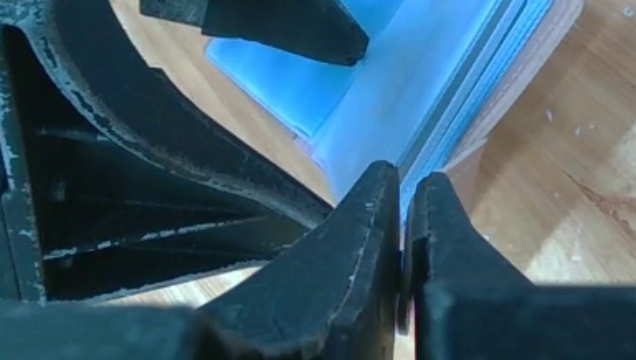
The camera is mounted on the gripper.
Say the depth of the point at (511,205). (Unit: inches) 8.8 inches or so.
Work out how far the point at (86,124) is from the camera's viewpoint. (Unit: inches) Roughly 5.9 inches from the viewpoint.
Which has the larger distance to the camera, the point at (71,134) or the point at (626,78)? The point at (626,78) is the farther one.
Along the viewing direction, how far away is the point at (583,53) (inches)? It's 8.2 inches away.
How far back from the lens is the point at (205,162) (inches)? That's 6.3 inches.
